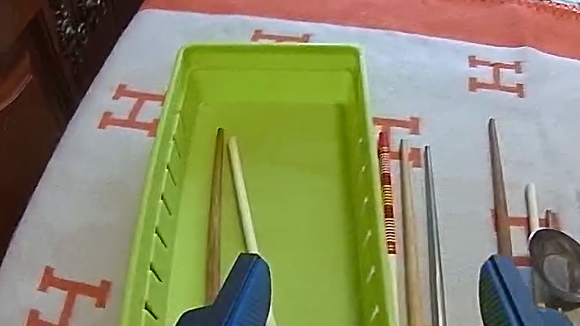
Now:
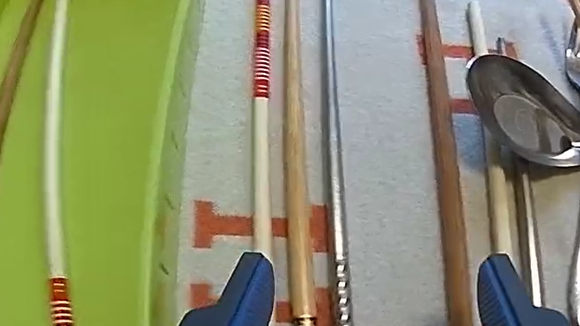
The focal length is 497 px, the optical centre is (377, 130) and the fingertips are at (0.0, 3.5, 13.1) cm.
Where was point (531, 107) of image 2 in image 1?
[566, 262]
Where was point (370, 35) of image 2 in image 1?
[460, 209]
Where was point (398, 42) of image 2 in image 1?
[479, 215]
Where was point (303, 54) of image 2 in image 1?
[416, 223]
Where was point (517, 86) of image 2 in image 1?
[557, 247]
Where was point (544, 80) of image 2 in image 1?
[575, 242]
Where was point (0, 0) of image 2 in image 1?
[182, 161]
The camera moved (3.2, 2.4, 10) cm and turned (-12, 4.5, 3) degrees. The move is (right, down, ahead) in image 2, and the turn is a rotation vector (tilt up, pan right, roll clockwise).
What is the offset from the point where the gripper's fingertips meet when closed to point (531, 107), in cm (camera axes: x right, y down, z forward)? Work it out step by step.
Same point in image 1: (566, 262)
Lens distortion: too large to triangulate
Estimated depth ≈ 18.9 cm
Right of the camera ≈ 6.1 cm
Down from the camera ≈ -0.9 cm
Offset = (right, down, depth) - fingertips = (6.1, -0.9, 18.9) - (0.0, 3.5, 13.1) = (6.1, -4.4, 5.8) cm
Would the fingertips close on that exact spot? no
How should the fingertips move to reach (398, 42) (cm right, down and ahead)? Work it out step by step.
Same point in image 1: (479, 215)
Lens distortion: too large to triangulate
Estimated depth ≈ 20.8 cm
Right of the camera = (x - centre x) * depth / focal length = (398 - 377) * 20.8 / 497 = 0.9 cm
Down from the camera = (y - centre y) * depth / focal length = (42 - 130) * 20.8 / 497 = -3.7 cm
Offset = (right, down, depth) - fingertips = (0.9, -3.7, 20.8) - (0.0, 3.5, 13.1) = (0.9, -7.2, 7.7) cm
Would the fingertips close on that exact spot? no
